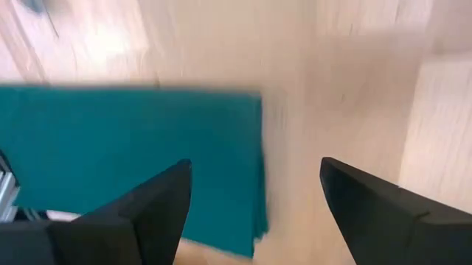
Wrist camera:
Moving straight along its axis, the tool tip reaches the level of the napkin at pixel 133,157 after 6.7 cm.
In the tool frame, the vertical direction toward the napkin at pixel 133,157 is down.
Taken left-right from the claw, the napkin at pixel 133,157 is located 8.9 cm to the left.
